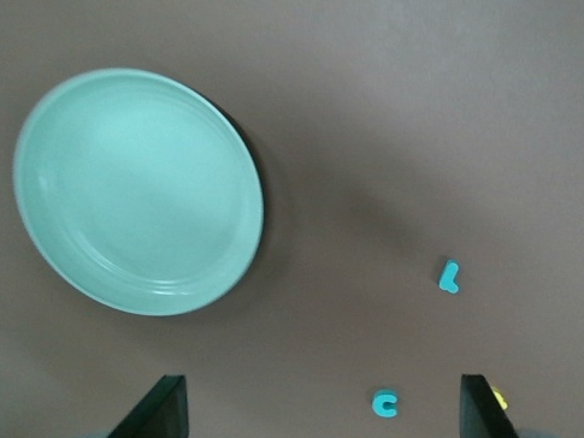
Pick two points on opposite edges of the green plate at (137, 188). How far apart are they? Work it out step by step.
Physical size ≈ 19.9 cm
Opposite edges: (44, 98), (232, 286)
Size in the image = √((232 - 44)² + (286 - 98)²) = 266 px
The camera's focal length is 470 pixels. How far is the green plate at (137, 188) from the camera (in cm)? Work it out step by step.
Depth = focal length · physical size / size in the image = 470 · 19.9 / 266 = 35.2 cm
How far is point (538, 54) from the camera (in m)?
0.34
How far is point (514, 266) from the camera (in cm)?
38.3
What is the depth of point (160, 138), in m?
0.37
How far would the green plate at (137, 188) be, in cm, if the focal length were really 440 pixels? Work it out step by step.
Depth = focal length · physical size / size in the image = 440 · 19.9 / 266 = 32.9 cm
